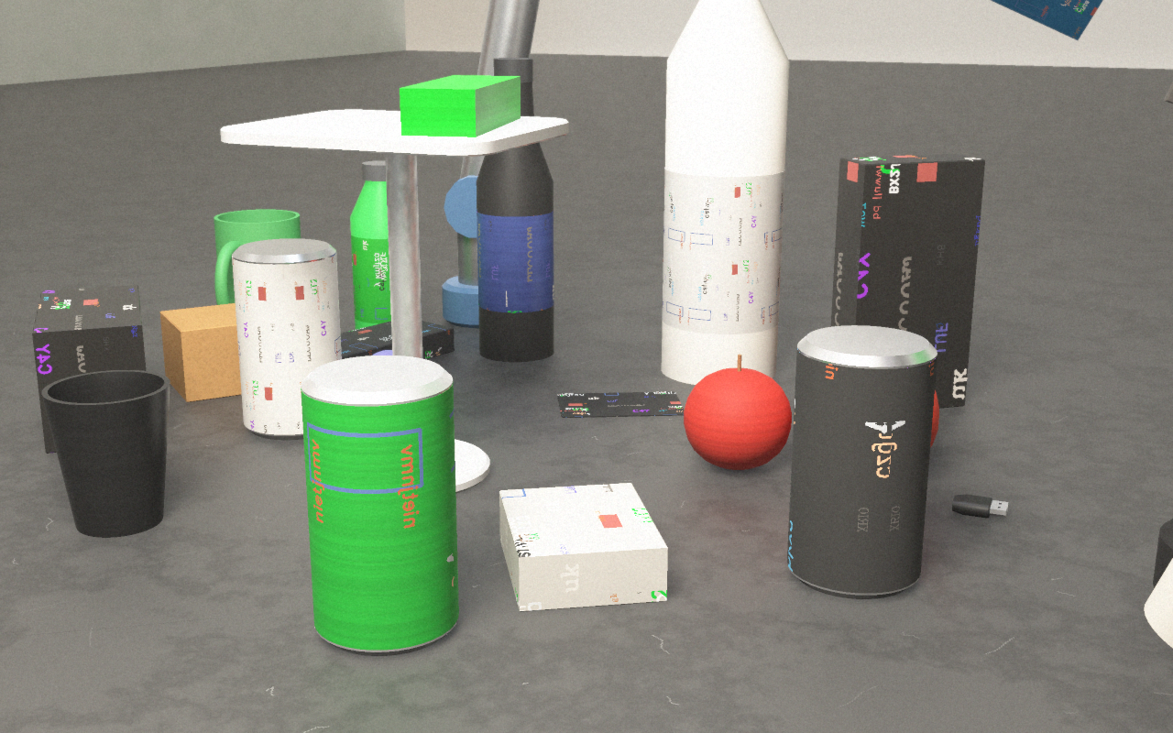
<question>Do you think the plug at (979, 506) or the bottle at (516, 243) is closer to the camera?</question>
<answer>The plug.</answer>
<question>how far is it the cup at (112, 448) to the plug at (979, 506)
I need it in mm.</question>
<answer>469 millimetres.</answer>
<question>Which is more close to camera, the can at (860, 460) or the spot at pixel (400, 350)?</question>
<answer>The can at (860, 460).</answer>
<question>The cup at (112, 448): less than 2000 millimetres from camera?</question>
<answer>Yes.</answer>
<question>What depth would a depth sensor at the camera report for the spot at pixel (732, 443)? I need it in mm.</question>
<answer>796 millimetres.</answer>
